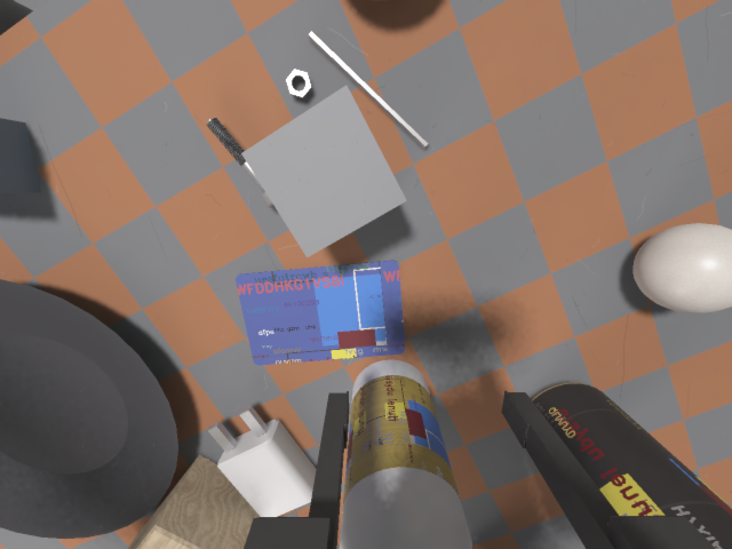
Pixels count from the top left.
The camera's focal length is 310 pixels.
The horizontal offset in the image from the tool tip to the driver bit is 2 cm left.
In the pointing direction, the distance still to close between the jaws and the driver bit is 6 cm.
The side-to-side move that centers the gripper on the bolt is 8 cm left.
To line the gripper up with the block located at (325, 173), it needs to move 4 cm left.
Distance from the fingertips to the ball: 12 cm.
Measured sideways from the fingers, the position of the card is 4 cm left.
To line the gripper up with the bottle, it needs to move 1 cm left.
